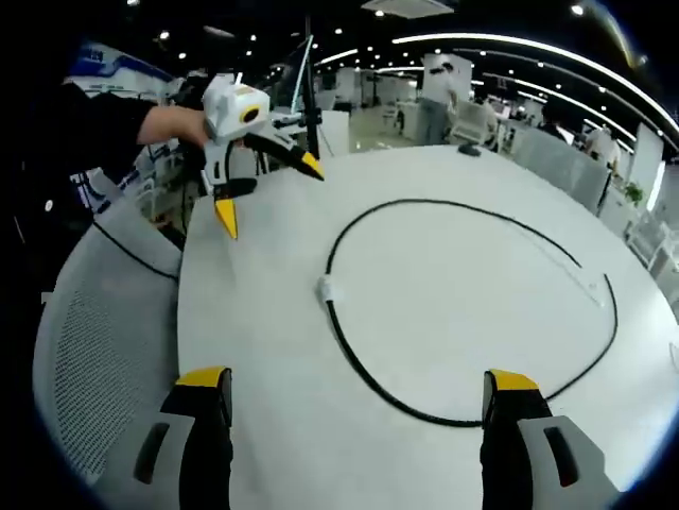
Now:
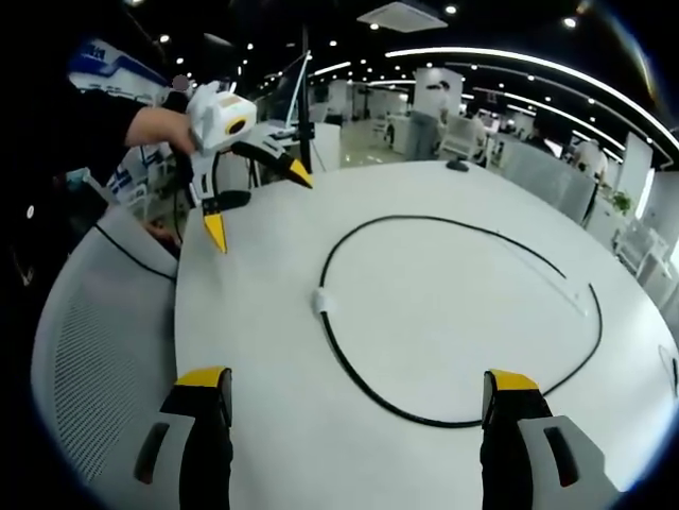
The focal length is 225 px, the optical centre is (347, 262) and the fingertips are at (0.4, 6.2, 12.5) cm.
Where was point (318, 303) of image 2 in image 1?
[324, 292]
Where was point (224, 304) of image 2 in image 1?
[231, 293]
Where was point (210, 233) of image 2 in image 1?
[221, 218]
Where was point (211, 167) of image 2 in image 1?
[224, 155]
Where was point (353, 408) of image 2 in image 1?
[358, 403]
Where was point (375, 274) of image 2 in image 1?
[385, 261]
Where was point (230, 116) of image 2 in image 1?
[245, 104]
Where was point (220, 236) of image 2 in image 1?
[231, 222]
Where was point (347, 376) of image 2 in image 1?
[353, 370]
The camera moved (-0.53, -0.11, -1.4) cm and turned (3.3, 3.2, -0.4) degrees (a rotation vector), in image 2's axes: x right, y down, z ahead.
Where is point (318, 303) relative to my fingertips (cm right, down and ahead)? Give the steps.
In image 1: (324, 292)
Lens distortion: small
With the camera's turn undone = (324, 292) rotated by (-3.3, -3.2, 0.4) degrees = (311, 305)
Shift in x = 311 - 318 = -7 px, too small to triangulate
Estimated depth: about 26.7 cm
Right of the camera = (x - centre x) * depth / focal length = (318 - 347) * 26.7 / 225 = -3.4 cm
Down from the camera = (y - centre y) * depth / focal length = (303 - 262) * 26.7 / 225 = 4.9 cm
From the fingertips = (right, down, depth) - fingertips = (-3.4, 4.9, 26.7) - (0.4, 6.2, 12.5) = (-3.8, -1.3, 14.2) cm
Would closing now pinch that exact spot? no
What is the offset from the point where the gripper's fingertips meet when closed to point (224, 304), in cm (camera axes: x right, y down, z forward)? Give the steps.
In image 1: (231, 293)
Lens distortion: too large to triangulate
Estimated depth: about 26.2 cm
Right of the camera: about -16.3 cm
Down from the camera: about 5.5 cm
From the fingertips = (right, down, depth) - fingertips = (-16.3, 5.5, 26.2) - (0.4, 6.2, 12.5) = (-16.7, -0.7, 13.7) cm
Would closing now pinch that exact spot? no
